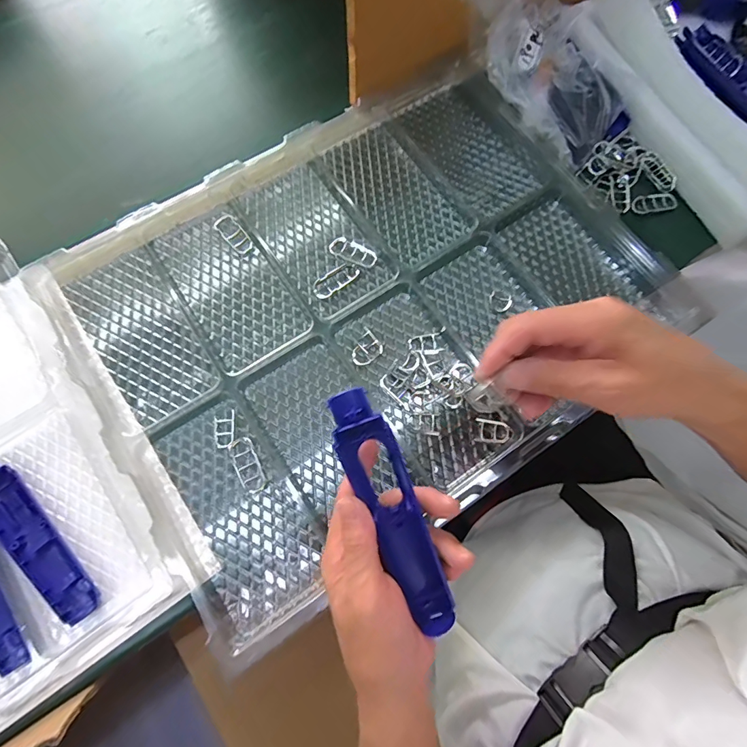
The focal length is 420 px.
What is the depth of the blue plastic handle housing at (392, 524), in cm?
28.5
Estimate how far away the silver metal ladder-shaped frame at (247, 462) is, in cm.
38.6
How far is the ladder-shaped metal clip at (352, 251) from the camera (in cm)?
45.4
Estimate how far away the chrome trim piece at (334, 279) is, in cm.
44.4
